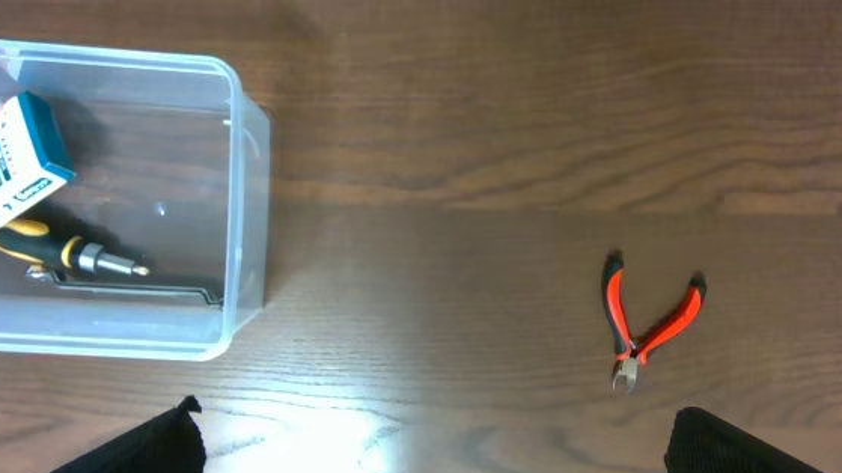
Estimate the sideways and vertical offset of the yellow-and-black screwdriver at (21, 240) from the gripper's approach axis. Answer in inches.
12.2 inches to the left, 2.4 inches down.
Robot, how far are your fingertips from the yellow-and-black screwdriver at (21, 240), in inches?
Around 16.3 inches.
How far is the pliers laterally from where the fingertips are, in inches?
6.5 inches to the right.
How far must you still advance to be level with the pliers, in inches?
Around 10.4 inches.
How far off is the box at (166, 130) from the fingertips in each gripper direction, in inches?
8.4 inches to the left, 0.4 inches up, 12.8 inches forward.
